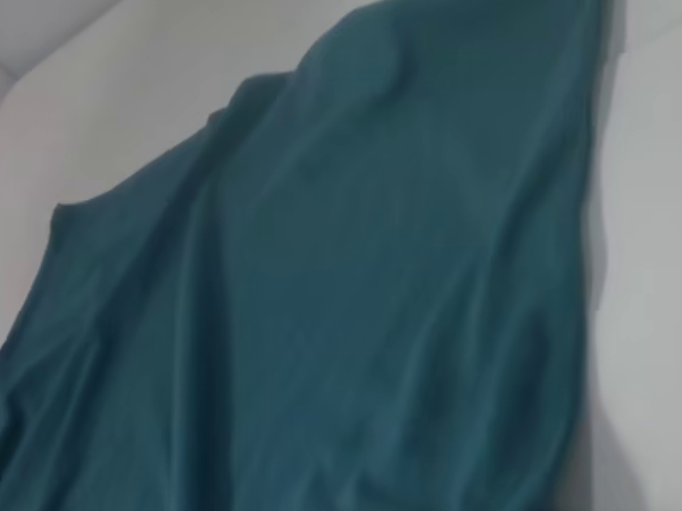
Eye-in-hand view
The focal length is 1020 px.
Roughly how far is pixel (440, 114) from pixel (272, 211) in the actual scene? Tell me briefly.
Answer: Around 124 millimeters, point to point.
What distance is pixel (440, 114) from the camera at? Tell me briefly.
Answer: 530 millimeters.
Quick one: depth of pixel (260, 333)? Tell me briefly.
Answer: Roughly 522 millimeters from the viewpoint.
Now find how far pixel (513, 289) is from pixel (180, 320). Tell me briefly.
Answer: Straight line: 225 millimeters.
